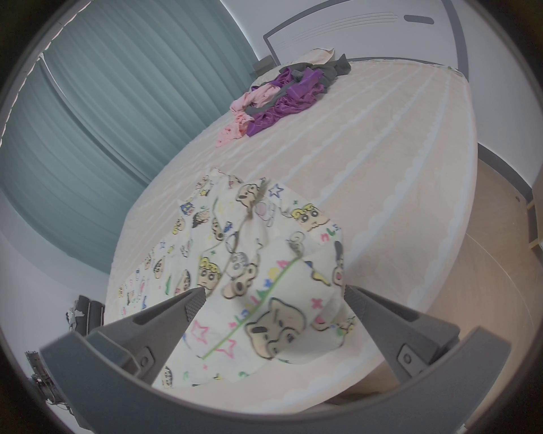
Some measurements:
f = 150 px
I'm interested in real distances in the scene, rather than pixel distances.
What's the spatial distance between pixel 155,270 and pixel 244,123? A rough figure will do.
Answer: 49 cm
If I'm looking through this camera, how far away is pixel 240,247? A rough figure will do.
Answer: 20 cm
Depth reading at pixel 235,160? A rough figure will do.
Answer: 36 cm
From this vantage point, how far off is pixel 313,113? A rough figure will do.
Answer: 33 cm
